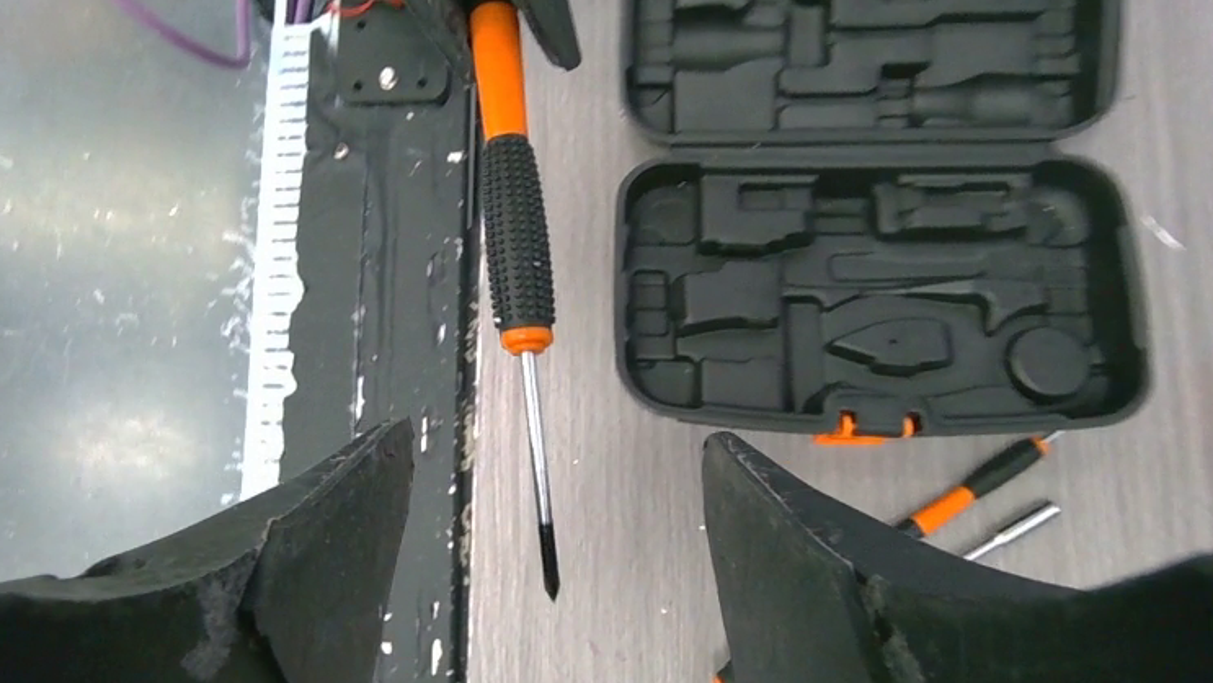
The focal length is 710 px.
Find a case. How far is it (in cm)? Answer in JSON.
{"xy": [879, 283], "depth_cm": 37.2}
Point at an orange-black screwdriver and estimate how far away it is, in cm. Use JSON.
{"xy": [510, 177], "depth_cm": 14.5}
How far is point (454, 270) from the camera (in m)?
0.417
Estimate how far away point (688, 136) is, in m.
0.379
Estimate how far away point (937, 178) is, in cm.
36.5
